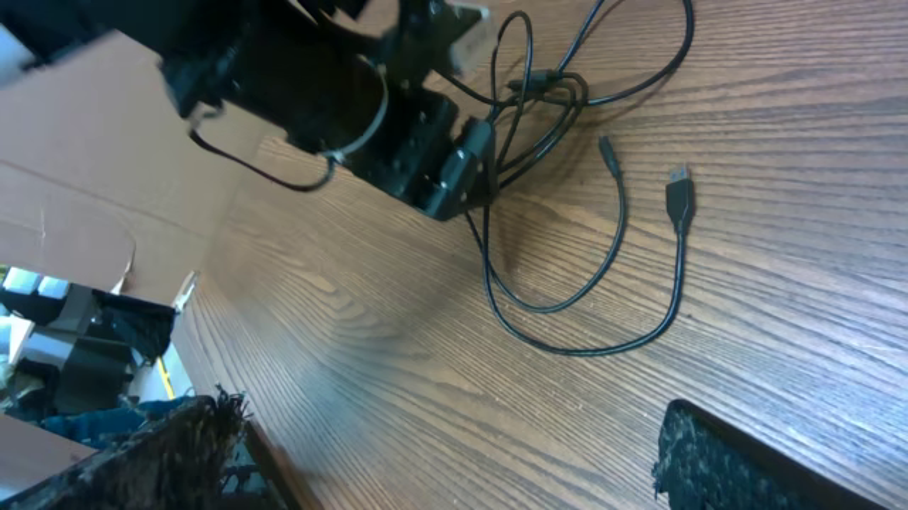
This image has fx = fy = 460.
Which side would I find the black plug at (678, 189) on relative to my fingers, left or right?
right
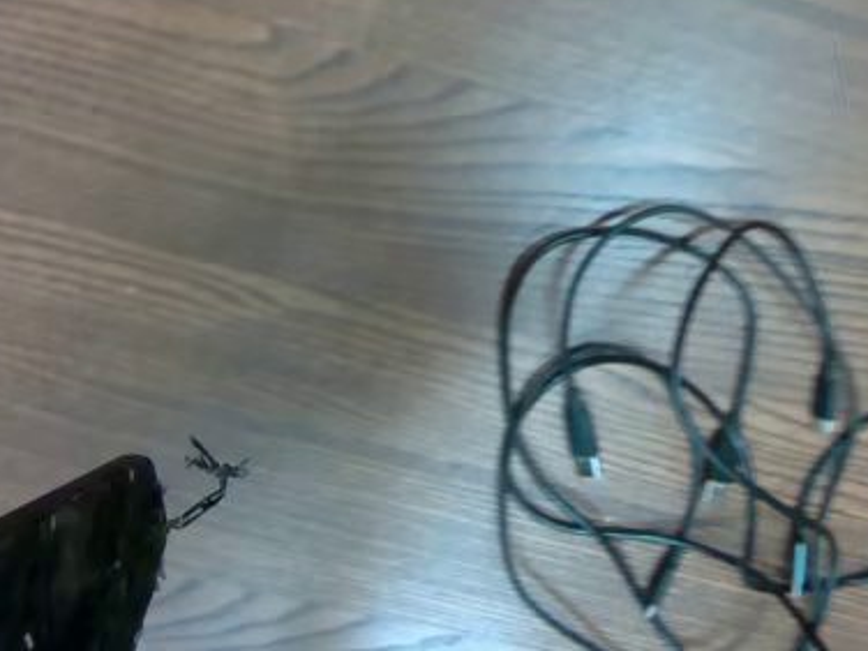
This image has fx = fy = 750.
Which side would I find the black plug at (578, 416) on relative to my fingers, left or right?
right
